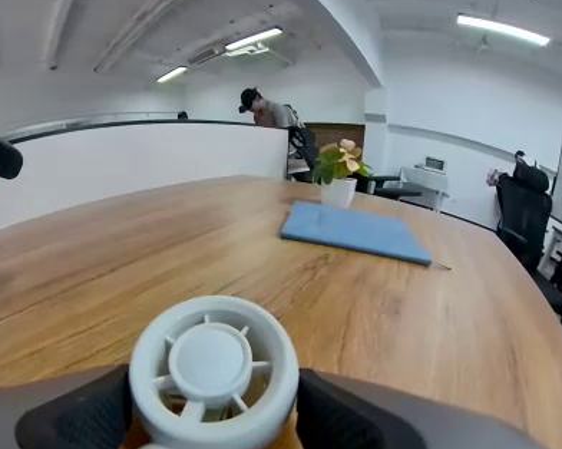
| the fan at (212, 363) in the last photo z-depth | 66 millimeters |
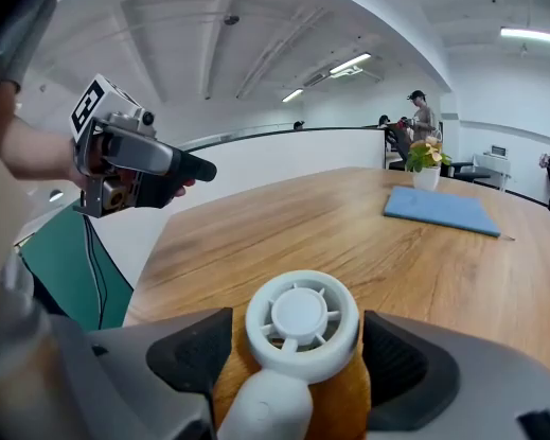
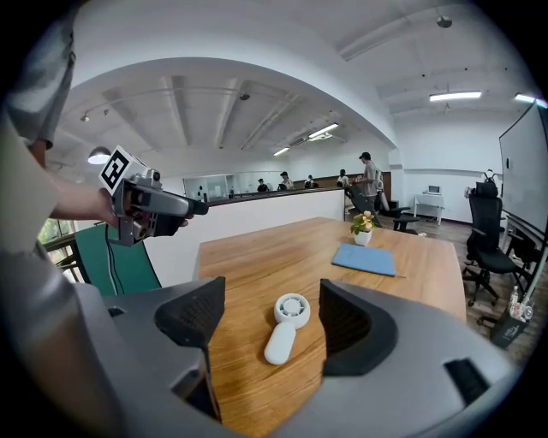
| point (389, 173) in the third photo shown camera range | 3311 millimeters |
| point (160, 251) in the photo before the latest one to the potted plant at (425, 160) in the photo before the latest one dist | 658 millimeters |
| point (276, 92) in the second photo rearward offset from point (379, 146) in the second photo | 4331 millimeters |
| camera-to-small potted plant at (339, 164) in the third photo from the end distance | 462 millimeters |
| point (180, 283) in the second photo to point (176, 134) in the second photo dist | 6410 millimeters |
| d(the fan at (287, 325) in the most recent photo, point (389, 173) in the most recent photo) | 5123 millimeters |
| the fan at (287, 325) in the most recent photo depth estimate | 195 millimeters |
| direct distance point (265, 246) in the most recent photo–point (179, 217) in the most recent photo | 463 millimeters |
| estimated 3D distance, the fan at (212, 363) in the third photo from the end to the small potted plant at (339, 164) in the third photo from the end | 456 millimeters |
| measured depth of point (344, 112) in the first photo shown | 4489 millimeters |
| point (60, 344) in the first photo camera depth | 88 millimeters |
